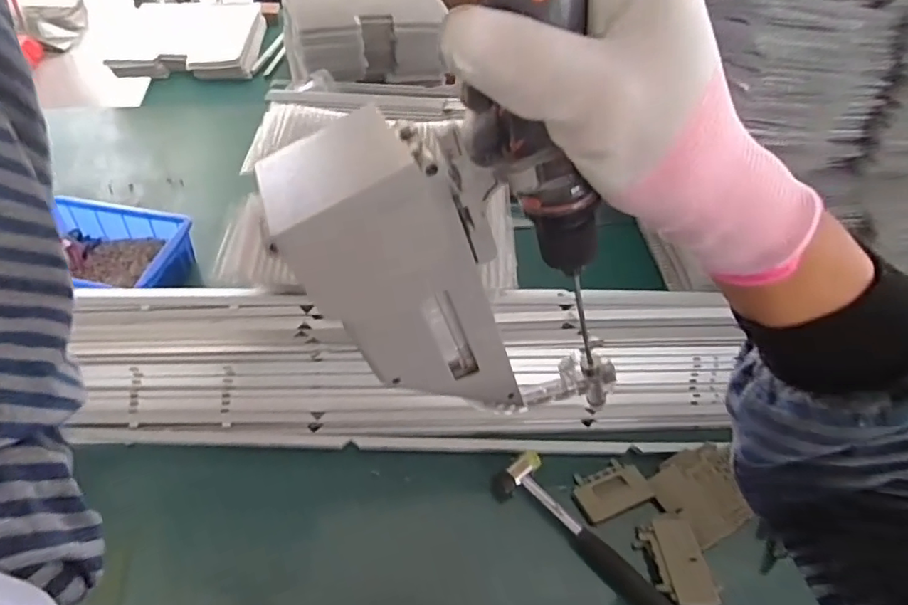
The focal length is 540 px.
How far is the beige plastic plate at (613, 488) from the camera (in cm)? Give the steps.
Opposite edges: (577, 506), (644, 475)
Real size ≈ 8.4 cm
Size in pixels = √((644 - 577)² + (506 - 475)²) = 74 px
Depth = focal length · real size / size in pixels = 540 · 8.4 / 74 = 61.3 cm
